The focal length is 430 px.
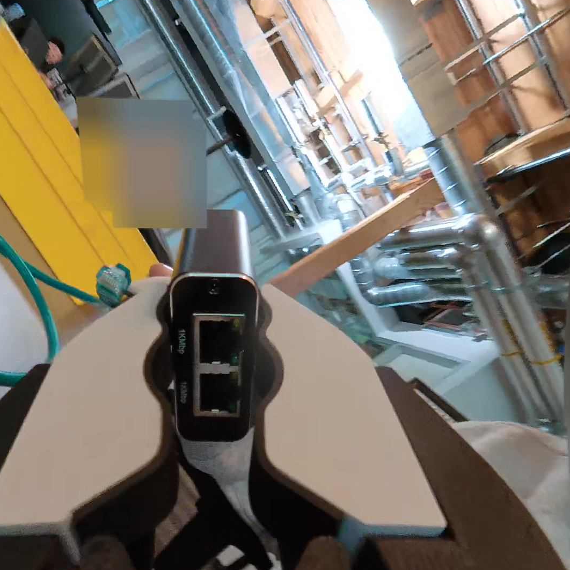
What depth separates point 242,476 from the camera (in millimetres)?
422

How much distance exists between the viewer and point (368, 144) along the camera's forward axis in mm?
4441

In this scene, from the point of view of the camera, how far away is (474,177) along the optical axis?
3.004 meters

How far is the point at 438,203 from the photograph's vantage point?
3488 millimetres

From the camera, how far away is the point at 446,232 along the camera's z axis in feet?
9.672

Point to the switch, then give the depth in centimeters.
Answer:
(212,366), 11.1 centimeters

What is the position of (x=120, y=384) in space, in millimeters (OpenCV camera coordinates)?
(-34, 21, 82)

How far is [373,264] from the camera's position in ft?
14.956

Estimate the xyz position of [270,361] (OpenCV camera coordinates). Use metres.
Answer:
(-0.004, 0.018, 0.097)

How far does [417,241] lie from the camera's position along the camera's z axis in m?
3.273

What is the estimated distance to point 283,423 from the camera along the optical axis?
0.256 feet
